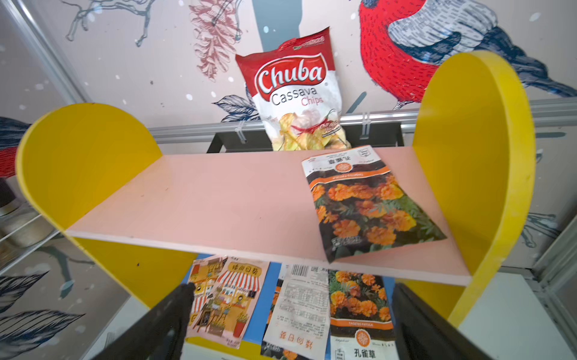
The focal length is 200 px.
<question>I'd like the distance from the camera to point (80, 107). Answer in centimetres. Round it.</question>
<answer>30 centimetres</answer>
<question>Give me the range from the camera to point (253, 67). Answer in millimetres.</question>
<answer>368 millimetres</answer>
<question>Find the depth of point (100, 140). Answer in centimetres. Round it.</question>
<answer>33 centimetres</answer>
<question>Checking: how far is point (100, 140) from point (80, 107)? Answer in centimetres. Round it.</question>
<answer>5 centimetres</answer>
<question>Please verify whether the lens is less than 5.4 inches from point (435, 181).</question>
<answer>No</answer>
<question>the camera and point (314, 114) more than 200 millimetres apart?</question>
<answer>Yes</answer>
